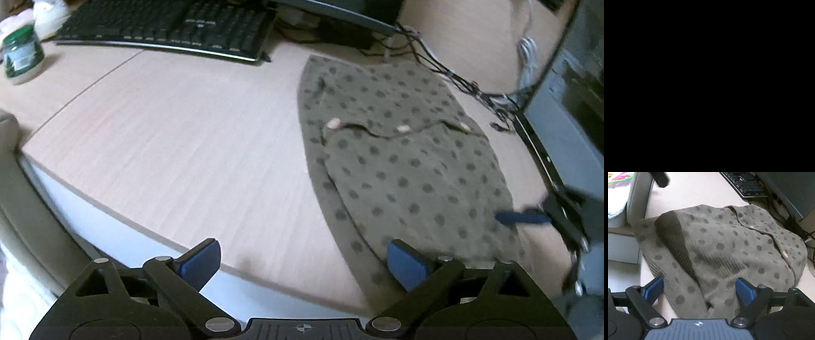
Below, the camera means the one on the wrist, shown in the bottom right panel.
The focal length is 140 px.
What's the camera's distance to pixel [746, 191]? Pixel [746, 191] has a depth from the camera of 43.8 cm.
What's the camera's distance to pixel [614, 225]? Pixel [614, 225] has a depth from the camera of 63.2 cm.
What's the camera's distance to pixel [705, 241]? Pixel [705, 241] has a depth from the camera of 16.4 cm.
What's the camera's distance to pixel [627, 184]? Pixel [627, 184] has a depth from the camera of 66.5 cm.
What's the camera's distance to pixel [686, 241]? Pixel [686, 241] has a depth from the camera of 15.7 cm.
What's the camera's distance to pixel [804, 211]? Pixel [804, 211] has a depth from the camera of 32.2 cm.
